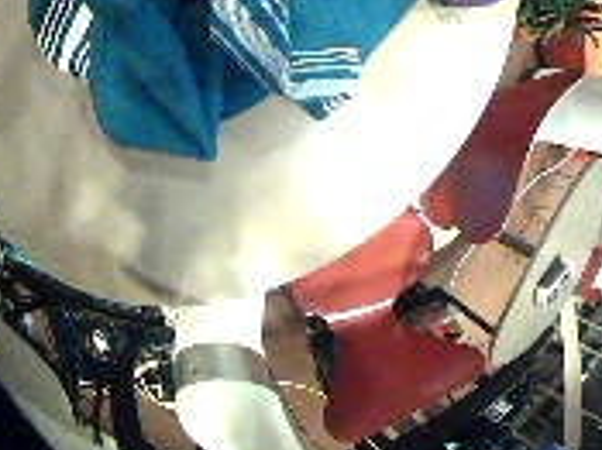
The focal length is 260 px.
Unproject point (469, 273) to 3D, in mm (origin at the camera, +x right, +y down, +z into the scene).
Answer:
(1317, 498, 1918)

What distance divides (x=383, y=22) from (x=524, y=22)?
3.746 feet

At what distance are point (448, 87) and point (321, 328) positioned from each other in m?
1.239

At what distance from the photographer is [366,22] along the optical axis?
0.182 metres

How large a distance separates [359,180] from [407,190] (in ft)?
0.222

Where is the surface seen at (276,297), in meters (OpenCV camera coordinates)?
(-0.123, 0.346, 1.328)

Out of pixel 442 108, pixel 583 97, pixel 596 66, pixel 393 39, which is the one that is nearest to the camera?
pixel 393 39

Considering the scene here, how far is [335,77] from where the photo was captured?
16.8 centimetres

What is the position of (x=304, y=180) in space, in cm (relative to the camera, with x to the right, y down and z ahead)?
(0.3, -4.2, 25.3)

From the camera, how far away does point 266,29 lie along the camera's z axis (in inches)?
4.82

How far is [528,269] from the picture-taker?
0.554 m

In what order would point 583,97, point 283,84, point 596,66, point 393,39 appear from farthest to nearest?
point 596,66
point 583,97
point 393,39
point 283,84

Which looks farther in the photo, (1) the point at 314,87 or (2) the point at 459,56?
(2) the point at 459,56

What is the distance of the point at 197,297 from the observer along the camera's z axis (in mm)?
289

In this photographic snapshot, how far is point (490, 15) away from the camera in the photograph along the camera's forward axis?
0.637ft

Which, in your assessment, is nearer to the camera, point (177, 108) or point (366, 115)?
point (177, 108)

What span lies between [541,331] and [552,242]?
2.528 ft

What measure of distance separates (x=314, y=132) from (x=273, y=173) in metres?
0.054

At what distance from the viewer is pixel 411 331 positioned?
0.865m

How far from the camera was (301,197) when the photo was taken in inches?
10.28

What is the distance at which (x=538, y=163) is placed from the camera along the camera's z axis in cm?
154.0

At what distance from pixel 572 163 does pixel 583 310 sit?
363.1cm

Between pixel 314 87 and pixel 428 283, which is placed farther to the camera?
pixel 428 283
